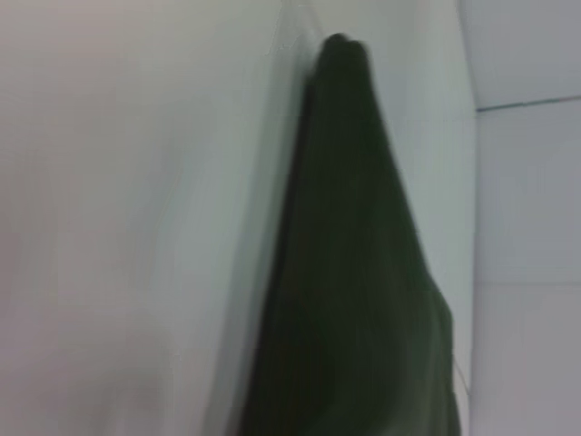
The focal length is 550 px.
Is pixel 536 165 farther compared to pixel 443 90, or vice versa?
pixel 536 165

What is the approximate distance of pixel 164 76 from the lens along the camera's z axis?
0.619 ft

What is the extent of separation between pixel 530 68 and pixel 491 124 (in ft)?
0.403

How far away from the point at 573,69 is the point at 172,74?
1.014m

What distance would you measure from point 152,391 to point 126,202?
6.0cm

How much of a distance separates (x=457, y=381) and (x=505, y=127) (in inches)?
21.73

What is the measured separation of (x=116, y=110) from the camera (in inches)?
6.53

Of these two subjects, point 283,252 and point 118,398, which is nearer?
point 118,398

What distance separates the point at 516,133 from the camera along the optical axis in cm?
105.6

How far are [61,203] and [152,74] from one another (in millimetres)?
60

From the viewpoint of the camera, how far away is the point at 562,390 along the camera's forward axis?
0.787 meters

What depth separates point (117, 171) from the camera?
0.540 ft

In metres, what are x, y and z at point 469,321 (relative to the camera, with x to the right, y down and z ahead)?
(0.288, 0.155, 0.864)

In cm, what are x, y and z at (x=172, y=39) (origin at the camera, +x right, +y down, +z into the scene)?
(-3.9, -6.4, 19.5)

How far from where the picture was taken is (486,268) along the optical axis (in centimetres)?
93.4

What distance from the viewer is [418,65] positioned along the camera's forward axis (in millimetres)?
597

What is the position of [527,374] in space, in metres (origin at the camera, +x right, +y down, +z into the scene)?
(0.356, 0.225, 0.817)

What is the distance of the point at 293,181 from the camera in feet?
0.926

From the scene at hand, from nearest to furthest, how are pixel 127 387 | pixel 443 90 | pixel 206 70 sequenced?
pixel 127 387, pixel 206 70, pixel 443 90

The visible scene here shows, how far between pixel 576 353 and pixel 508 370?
9.6 cm

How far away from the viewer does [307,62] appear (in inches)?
12.18

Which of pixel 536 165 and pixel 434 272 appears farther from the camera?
pixel 536 165

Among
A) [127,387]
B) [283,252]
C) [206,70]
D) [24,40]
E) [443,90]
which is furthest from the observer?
[443,90]
